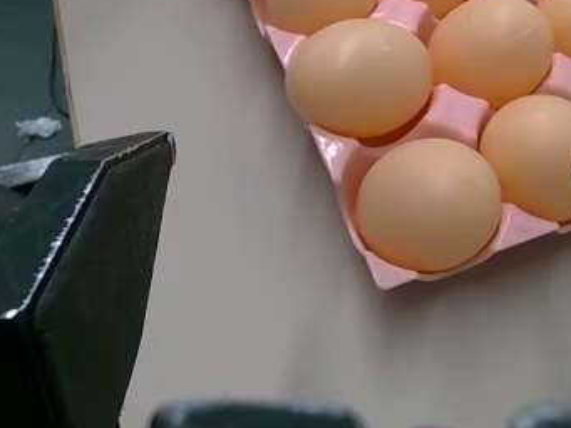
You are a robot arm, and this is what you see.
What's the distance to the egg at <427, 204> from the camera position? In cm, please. Approximately 18.9 centimeters.
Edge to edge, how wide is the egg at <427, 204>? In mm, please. Approximately 43 millimeters.
